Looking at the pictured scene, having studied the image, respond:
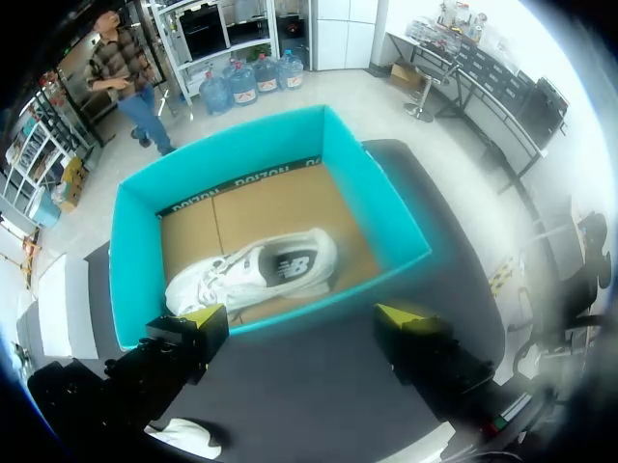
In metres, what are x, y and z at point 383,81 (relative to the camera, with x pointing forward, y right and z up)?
(2.004, 1.085, 2.043)

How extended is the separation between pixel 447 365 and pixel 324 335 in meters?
0.290

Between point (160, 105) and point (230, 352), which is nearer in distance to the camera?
point (230, 352)

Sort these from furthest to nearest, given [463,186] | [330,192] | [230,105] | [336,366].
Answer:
[230,105]
[463,186]
[330,192]
[336,366]

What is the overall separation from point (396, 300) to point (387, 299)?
18mm

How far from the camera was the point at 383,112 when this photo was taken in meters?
1.701

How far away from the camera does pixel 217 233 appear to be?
37.3 centimetres

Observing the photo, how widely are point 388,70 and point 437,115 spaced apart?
1.028m

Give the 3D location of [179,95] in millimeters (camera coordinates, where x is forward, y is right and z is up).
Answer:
(2015, -1777, 1999)

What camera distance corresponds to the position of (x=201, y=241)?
1.201 ft

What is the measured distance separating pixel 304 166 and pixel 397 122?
5.900ft

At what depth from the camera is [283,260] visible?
11.67 inches

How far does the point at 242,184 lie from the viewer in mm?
409

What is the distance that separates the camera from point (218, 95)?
1.532 metres

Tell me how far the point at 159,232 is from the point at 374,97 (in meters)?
2.369

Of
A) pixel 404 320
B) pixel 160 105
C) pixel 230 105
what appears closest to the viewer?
pixel 404 320

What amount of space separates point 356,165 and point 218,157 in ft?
0.768

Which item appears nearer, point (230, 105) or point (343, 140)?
point (343, 140)

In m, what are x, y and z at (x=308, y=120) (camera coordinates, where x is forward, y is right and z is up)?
(0.316, 0.010, 0.198)

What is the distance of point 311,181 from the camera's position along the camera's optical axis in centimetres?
41.1

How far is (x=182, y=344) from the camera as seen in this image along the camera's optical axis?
60 millimetres

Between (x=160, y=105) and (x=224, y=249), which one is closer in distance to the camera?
(x=224, y=249)

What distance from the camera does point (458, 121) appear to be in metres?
1.764
